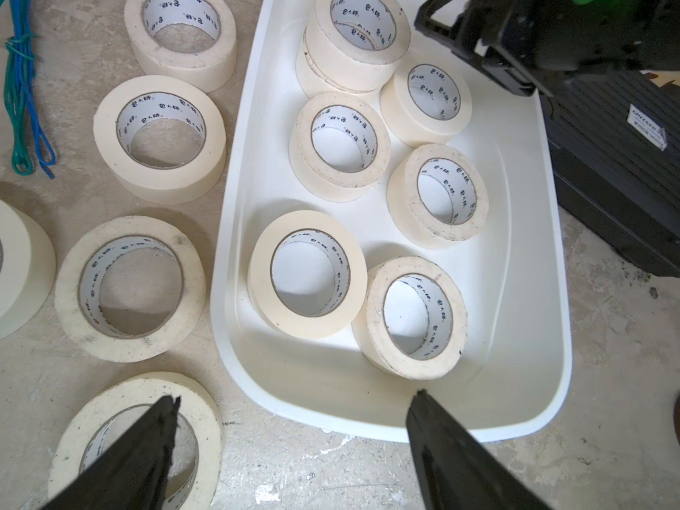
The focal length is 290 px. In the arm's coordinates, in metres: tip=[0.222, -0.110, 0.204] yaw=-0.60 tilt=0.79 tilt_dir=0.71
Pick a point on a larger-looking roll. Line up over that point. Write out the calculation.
Larger-looking roll: at (147, 100)
Going straight down, the gripper lands at: (259, 375)
Gap right in the picture ~ -0.113 m
Gap up in the picture ~ 0.236 m
Picture right, in the arm's axes = (cos(yaw), sin(yaw)) = (cos(-0.60), sin(-0.60)) = (0.825, -0.565)
Picture up, in the arm's axes = (-sin(yaw), cos(yaw)) = (0.565, 0.825)
Move = gap right * picture right + gap up * picture up = -0.113 * (0.825, -0.565) + 0.236 * (0.565, 0.825) = (0.040, 0.259) m
Goal = tip + move = (0.222, -0.110) + (0.040, 0.259) = (0.262, 0.149) m
Distance to move = sqrt(0.040**2 + 0.259**2) = 0.262 m
Lined up already (within 0.02 m)? 0.262 >= 0.02, so no
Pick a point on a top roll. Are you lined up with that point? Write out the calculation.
Top roll: at (357, 32)
Going straight down, the gripper lands at: (259, 375)
Gap right in the picture ~ 0.117 m
Gap up in the picture ~ 0.374 m
Picture right, in the arm's axes = (cos(yaw), sin(yaw)) = (cos(-0.60), sin(-0.60)) = (0.825, -0.565)
Picture up, in the arm's axes = (-sin(yaw), cos(yaw)) = (0.565, 0.825)
Move = gap right * picture right + gap up * picture up = 0.117 * (0.825, -0.565) + 0.374 * (0.565, 0.825) = (0.308, 0.242) m
Goal = tip + move = (0.222, -0.110) + (0.308, 0.242) = (0.530, 0.132) m
Distance to move = sqrt(0.308**2 + 0.242**2) = 0.392 m
Lined up (within 0.02 m)? 0.392 >= 0.02, so no
